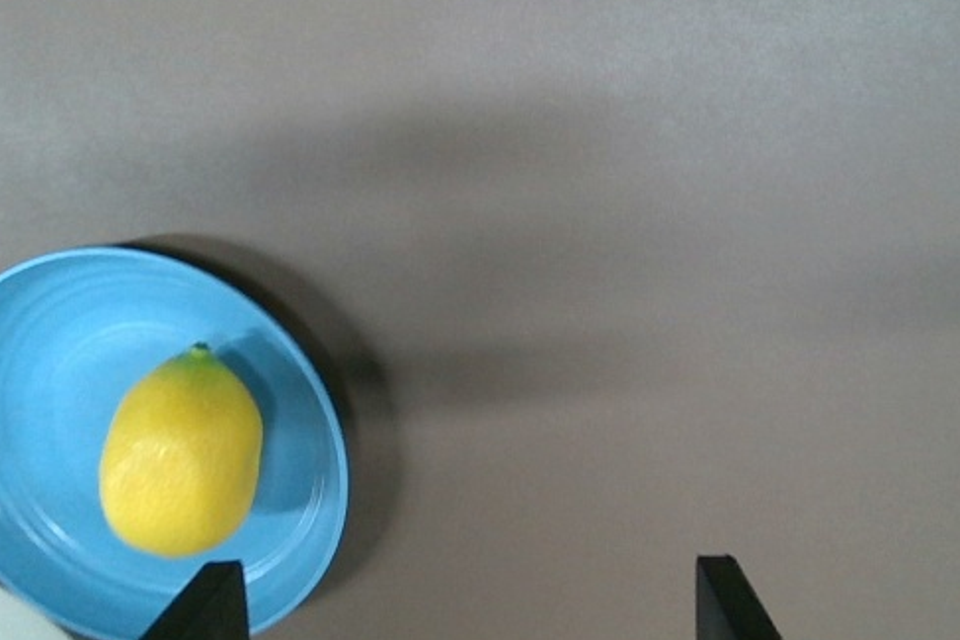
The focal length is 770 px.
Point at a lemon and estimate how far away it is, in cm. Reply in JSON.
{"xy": [180, 453], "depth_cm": 30.0}
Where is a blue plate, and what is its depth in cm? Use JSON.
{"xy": [6, 386], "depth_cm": 35.4}
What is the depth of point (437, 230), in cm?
32.9
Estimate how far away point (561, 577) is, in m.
0.36
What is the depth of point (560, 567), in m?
0.36
